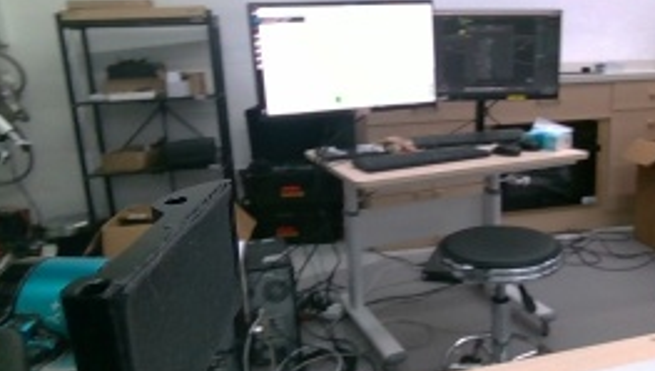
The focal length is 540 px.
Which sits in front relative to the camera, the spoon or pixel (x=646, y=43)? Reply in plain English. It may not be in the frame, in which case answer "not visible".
not visible

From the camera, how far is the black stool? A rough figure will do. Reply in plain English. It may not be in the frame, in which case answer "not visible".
The black stool sits about 125 cm away.

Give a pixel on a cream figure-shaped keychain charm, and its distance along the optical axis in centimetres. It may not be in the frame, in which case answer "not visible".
not visible

